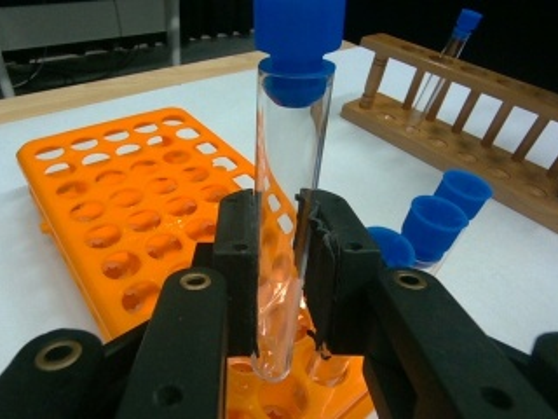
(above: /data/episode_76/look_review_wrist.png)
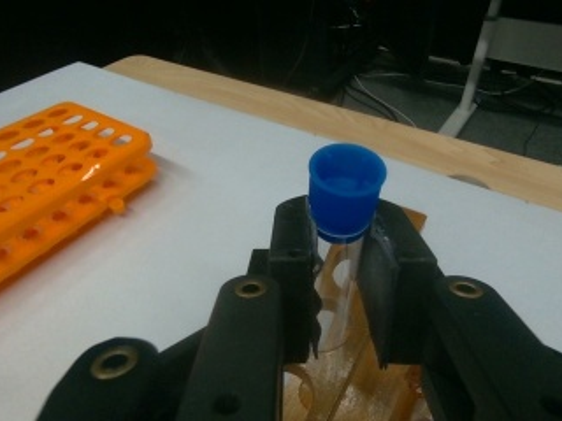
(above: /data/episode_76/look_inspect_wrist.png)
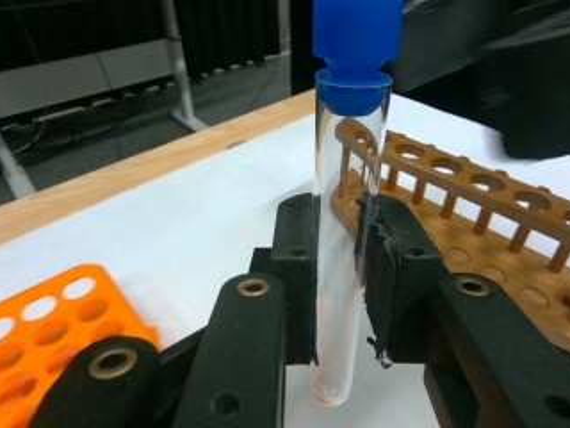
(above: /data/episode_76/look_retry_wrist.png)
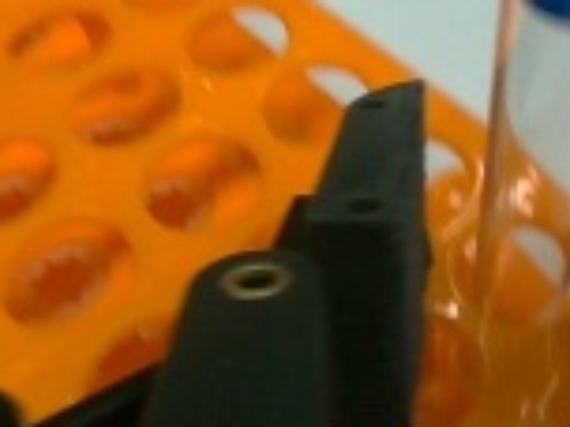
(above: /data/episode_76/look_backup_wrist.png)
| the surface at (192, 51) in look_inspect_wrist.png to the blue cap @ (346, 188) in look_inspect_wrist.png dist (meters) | 1.675 |
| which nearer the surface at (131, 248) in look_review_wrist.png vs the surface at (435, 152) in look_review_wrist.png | surface at (131, 248) in look_review_wrist.png |
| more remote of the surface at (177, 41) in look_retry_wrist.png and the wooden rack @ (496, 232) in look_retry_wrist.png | surface at (177, 41) in look_retry_wrist.png |
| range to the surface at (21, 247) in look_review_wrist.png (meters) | 0.229 |
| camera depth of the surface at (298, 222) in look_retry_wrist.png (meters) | 0.089 |
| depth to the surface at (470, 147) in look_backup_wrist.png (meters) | 0.122 |
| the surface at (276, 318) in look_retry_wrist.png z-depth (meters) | 0.063 |
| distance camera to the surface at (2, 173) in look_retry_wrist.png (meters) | 1.628 |
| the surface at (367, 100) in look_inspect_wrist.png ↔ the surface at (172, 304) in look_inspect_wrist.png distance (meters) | 1.683 |
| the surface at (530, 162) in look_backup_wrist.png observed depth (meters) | 0.084 |
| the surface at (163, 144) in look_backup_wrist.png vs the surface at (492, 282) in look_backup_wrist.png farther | surface at (163, 144) in look_backup_wrist.png |
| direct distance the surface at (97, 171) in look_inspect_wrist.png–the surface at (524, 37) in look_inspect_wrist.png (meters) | 1.573 |
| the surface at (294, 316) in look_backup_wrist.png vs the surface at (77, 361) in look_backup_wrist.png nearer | surface at (294, 316) in look_backup_wrist.png |
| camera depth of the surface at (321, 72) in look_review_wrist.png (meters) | 0.061 |
